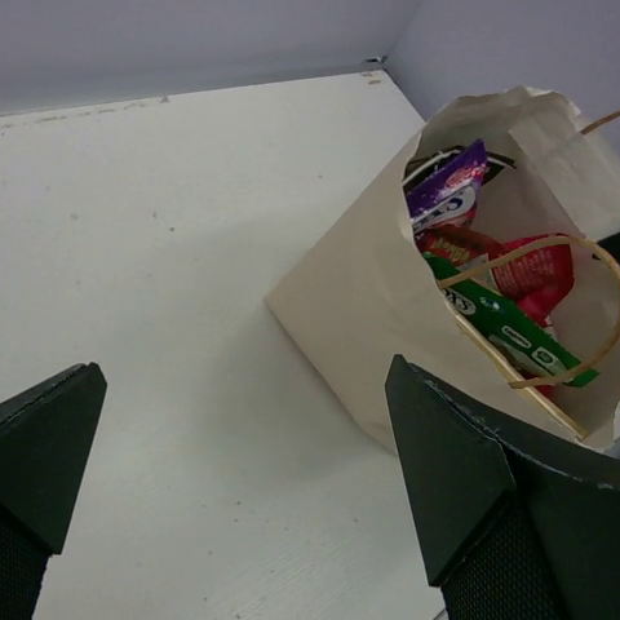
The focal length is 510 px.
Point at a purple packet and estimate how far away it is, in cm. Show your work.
Position in the image: (443, 199)
Edge pixels: (440, 154), (457, 225)
Size in the image = sqrt((457 - 440)^2 + (225 - 154)^2) = 73 px
Real size ≈ 6.2 cm
Distance from the camera = focal length * real size / size in the image = 510 * 6.2 / 73 = 43.3 cm
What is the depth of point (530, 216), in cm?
44.4
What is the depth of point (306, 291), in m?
0.49
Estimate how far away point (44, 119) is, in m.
0.60
